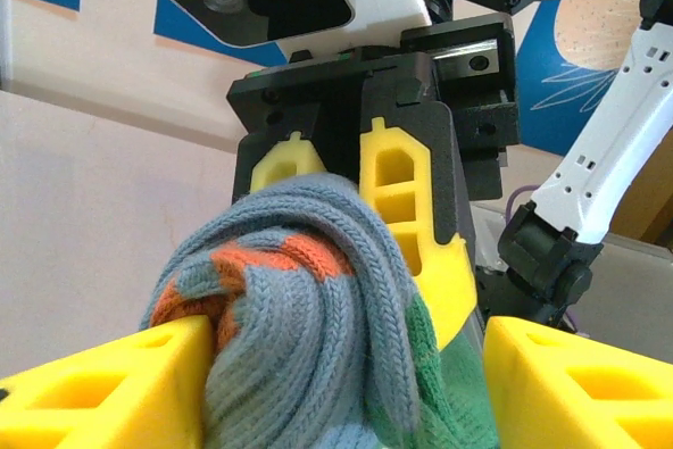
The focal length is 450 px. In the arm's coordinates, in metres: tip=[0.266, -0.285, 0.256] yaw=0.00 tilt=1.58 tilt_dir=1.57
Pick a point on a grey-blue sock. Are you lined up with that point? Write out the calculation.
Grey-blue sock: pixel (318, 347)
Spot straight below the gripper: (349, 341)
Error right in the image ≈ -0.008 m
Error up in the image ≈ -0.011 m
Image right, in the arm's axes = (cos(yaw), sin(yaw)) = (cos(0.00), sin(0.00)) = (1.000, 0.000)
Image up, in the arm's axes = (-sin(yaw), cos(yaw)) = (0.000, 1.000)
Move = error right * image right + error up * image up = -0.008 * (1.000, 0.000) + (-0.011) * (0.000, 1.000) = (-0.008, -0.011) m
Target = tip + move = (0.266, -0.285) + (-0.008, -0.011) = (0.258, -0.296) m
Distance to move = sqrt((-0.008)^2 + (-0.011)^2) = 0.014 m
Lined up (within 0.02 m)? 0.014 < 0.02, so yes
